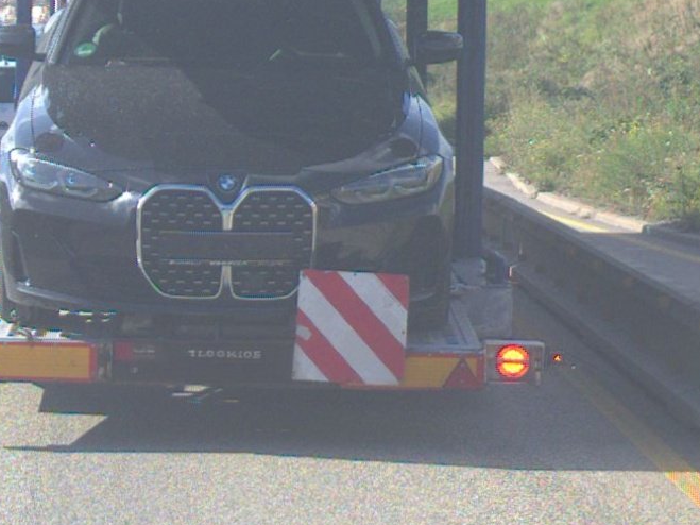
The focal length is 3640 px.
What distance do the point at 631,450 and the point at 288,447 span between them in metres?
1.37

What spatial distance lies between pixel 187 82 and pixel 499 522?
10.3ft

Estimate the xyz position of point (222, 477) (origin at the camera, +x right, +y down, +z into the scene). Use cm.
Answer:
(-47, 79, 1344)

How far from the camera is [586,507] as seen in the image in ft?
41.6

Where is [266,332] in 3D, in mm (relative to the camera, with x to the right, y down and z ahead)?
(-358, 296, 15547)

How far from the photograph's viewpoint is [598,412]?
16.0 m

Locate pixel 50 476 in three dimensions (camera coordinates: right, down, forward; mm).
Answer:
(-1109, 787, 13491)

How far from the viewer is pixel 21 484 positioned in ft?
43.4

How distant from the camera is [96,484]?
13.2m

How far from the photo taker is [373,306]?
13854 millimetres

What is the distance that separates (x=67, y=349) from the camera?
14112mm

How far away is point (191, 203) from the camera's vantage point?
13.7 metres

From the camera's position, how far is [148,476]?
13.4 meters

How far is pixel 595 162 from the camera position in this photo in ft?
150
